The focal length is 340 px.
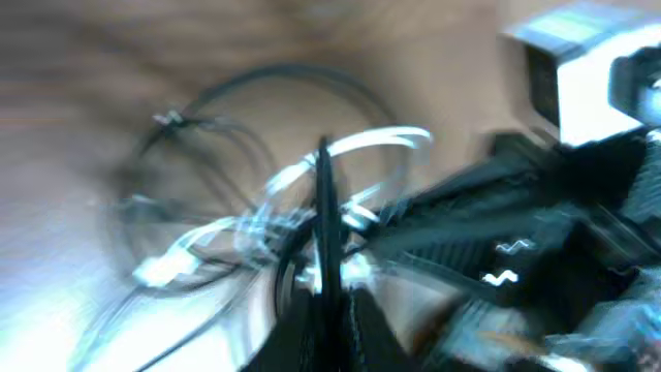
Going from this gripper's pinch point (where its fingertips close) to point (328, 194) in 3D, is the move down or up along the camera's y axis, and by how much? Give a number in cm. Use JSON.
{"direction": "up", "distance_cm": 3.1}

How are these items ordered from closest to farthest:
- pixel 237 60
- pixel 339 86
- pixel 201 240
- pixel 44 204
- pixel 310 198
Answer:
pixel 44 204
pixel 201 240
pixel 237 60
pixel 310 198
pixel 339 86

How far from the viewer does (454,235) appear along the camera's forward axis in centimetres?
14.8

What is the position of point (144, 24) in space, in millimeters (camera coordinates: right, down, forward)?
(-144, -123, 253)

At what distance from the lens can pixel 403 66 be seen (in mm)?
476

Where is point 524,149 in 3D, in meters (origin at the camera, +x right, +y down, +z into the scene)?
(0.097, -0.019, 0.169)

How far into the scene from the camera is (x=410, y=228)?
5.77 inches

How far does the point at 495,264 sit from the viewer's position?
6.06 inches

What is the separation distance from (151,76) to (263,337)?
23.9cm

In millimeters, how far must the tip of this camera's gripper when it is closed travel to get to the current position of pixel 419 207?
73

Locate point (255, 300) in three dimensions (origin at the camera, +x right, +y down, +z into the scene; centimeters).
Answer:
(-7.0, 10.2, 30.1)

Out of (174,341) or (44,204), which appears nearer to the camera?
(44,204)

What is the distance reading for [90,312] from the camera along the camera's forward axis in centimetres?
22.0

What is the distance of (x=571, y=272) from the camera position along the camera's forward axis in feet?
0.474

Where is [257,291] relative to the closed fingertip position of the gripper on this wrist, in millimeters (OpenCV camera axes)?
(-67, 61, 207)

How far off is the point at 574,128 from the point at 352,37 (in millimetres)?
338

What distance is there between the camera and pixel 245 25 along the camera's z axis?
0.311 metres

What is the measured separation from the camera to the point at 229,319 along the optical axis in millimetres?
284

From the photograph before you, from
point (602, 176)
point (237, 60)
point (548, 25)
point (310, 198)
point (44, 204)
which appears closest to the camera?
point (548, 25)

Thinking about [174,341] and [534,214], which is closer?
[534,214]

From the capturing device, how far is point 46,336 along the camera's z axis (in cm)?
20.5

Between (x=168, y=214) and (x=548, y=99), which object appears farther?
(x=168, y=214)

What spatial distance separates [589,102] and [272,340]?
0.406 ft

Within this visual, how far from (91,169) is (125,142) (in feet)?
0.096

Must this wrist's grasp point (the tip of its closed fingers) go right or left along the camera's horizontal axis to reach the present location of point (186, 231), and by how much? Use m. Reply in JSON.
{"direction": "left", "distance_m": 0.115}

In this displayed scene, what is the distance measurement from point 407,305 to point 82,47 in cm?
43.6

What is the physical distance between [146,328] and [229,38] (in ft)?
0.808
